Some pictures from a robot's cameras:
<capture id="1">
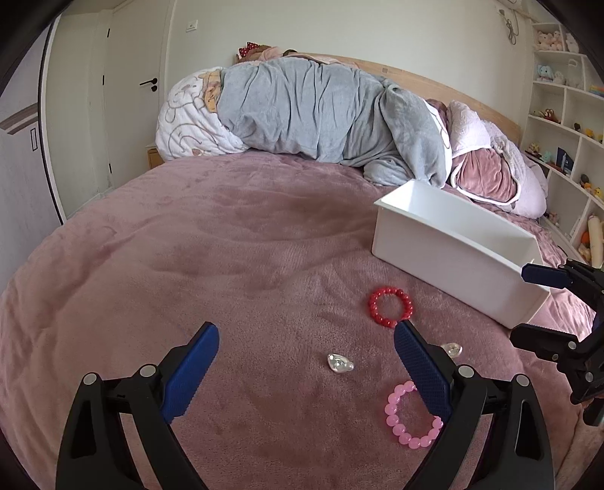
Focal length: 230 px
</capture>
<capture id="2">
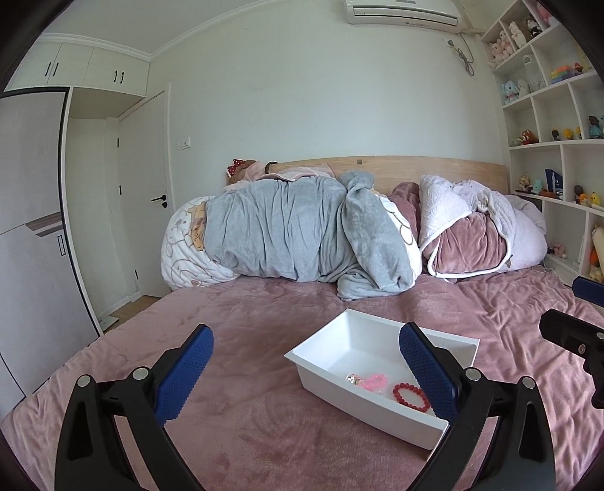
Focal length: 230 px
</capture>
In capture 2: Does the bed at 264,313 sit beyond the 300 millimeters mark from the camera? yep
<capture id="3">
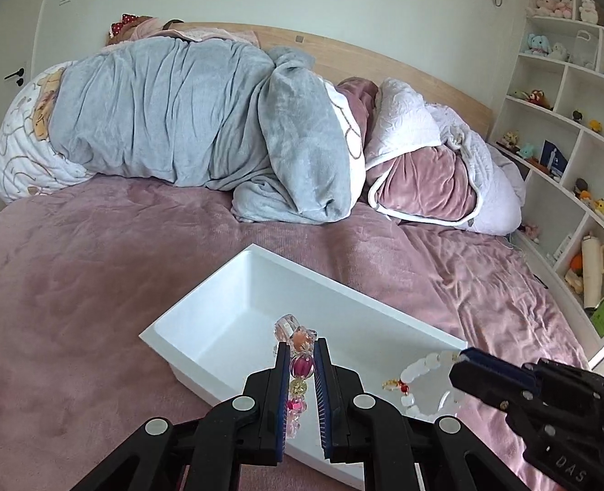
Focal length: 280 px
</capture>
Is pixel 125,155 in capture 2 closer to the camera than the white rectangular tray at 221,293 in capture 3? nope
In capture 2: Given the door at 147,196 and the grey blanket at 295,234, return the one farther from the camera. door
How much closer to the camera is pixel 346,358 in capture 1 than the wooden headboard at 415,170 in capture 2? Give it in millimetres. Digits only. 958
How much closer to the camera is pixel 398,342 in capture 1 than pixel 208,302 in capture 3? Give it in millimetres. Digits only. 199
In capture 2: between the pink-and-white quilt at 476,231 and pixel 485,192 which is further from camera pixel 485,192
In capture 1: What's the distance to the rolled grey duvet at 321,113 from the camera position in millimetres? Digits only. 678
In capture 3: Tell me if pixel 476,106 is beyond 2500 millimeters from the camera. nope
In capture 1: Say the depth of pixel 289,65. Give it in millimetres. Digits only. 631
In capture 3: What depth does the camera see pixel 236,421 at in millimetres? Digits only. 66
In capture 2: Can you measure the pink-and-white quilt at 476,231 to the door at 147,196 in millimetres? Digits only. 2418
